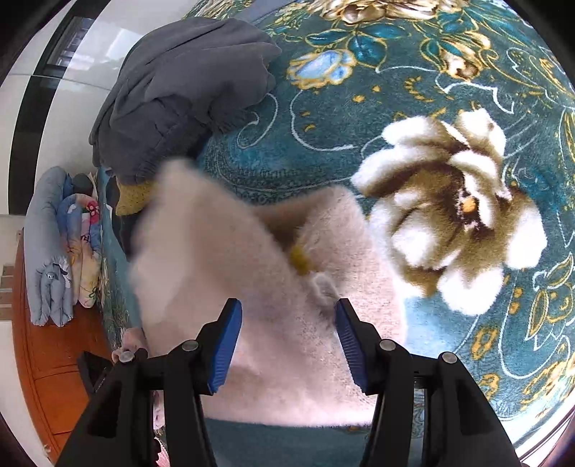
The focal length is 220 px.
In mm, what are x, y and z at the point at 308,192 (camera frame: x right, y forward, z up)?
(18, 181, 46)

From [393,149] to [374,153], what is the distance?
0.015 m

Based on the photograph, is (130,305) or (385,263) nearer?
(385,263)

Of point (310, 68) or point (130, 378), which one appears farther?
point (310, 68)

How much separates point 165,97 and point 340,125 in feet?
0.681

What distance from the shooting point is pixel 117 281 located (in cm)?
52.8

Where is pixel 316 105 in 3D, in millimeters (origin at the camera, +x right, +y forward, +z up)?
(28, 175, 133)

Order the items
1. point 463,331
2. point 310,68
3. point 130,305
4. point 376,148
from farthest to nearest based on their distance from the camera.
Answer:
point 130,305 → point 310,68 → point 376,148 → point 463,331

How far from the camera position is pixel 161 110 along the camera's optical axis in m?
0.200

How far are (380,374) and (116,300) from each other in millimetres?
783

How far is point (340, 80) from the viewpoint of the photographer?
0.160 m

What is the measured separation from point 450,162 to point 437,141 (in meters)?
0.018

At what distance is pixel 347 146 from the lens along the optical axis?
0.160 metres

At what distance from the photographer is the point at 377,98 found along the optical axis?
0.142 metres

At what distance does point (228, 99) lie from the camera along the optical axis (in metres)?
0.167

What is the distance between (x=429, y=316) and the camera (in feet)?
0.405

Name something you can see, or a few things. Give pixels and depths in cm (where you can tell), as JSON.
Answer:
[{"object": "small yellow decoration", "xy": [300, 258]}, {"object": "teal flowered blanket", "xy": [358, 89], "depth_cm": 15.1}]

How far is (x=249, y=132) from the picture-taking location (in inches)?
8.76
